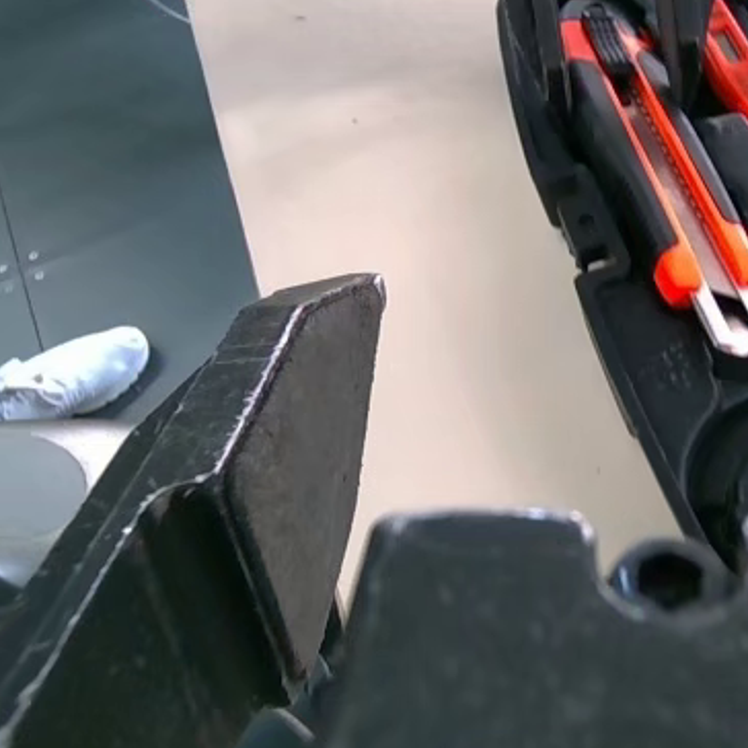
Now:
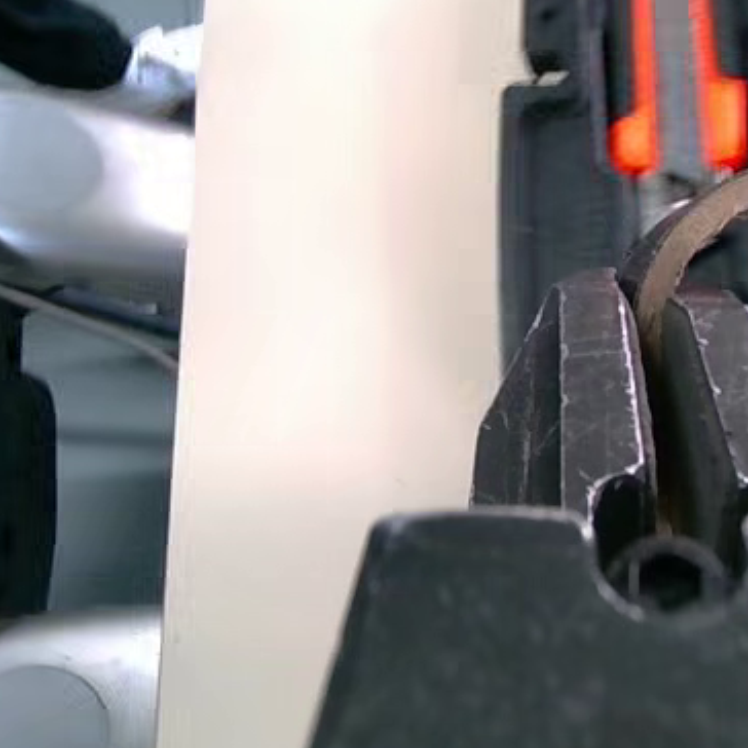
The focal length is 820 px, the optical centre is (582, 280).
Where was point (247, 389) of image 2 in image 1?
hidden
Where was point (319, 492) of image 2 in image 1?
hidden
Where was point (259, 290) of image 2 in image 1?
[413, 496]
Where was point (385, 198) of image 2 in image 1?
[492, 392]
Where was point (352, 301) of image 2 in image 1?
[497, 481]
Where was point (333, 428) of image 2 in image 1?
hidden
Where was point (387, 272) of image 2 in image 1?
[517, 449]
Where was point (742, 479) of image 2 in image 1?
on the gripper
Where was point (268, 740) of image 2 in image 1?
out of view
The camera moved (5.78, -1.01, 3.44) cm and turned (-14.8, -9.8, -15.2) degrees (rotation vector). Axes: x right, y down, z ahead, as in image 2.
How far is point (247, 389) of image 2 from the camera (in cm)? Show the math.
In image 1: hidden, so can't triangulate
Depth by eye: about 16.9 cm
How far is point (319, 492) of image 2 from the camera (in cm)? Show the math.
In image 1: hidden, so can't triangulate
Depth by eye: about 16.1 cm
